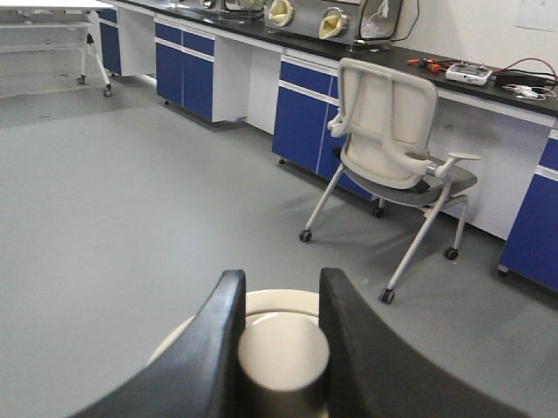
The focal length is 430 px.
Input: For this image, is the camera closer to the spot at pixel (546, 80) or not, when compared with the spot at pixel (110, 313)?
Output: No.
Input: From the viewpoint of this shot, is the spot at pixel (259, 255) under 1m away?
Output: No.
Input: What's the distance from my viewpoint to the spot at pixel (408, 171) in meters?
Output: Approx. 1.53m.
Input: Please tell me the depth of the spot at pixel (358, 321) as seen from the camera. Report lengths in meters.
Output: Approx. 0.09m.
